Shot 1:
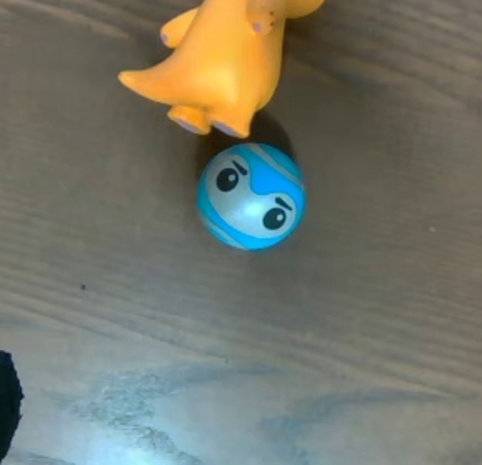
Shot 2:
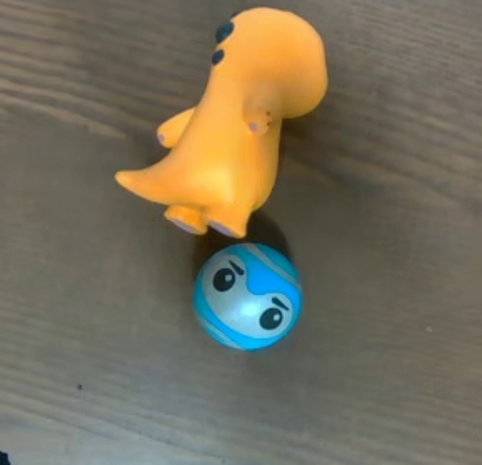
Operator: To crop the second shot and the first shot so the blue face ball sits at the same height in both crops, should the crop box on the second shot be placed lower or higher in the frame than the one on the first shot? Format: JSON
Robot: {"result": "lower"}
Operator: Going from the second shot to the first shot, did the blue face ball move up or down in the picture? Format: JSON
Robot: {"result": "up"}
